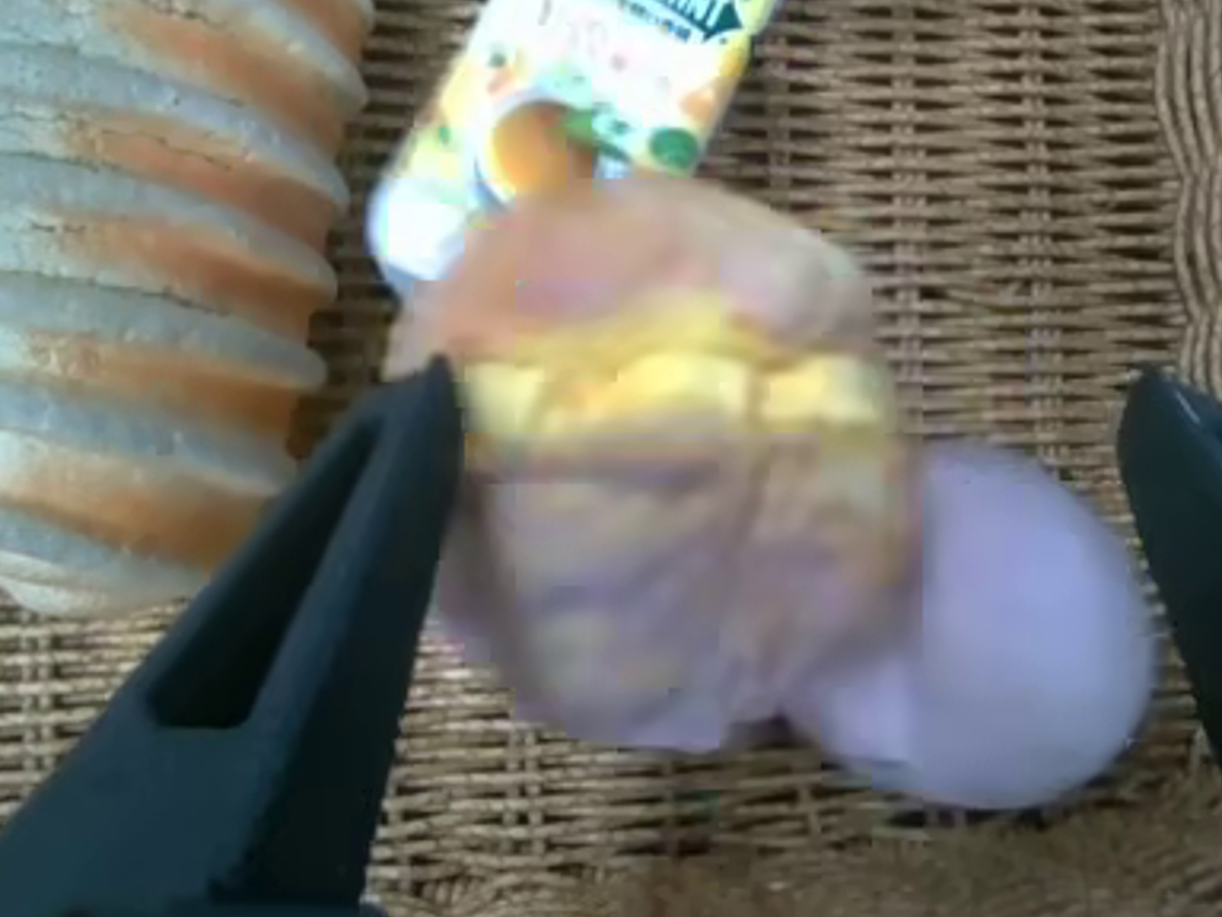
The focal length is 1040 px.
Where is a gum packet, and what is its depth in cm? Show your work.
Position in the image: (609, 33)
Edge pixels: (467, 35), (691, 164)
Size in the image = √((691 - 467)² + (164 - 35)²) = 258 px
Actual size ≈ 4.1 cm
Depth = focal length × actual size / size in the image = 1040 × 4.1 / 258 = 16.5 cm
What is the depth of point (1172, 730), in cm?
22.5
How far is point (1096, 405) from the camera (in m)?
0.231
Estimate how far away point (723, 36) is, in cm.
17.0
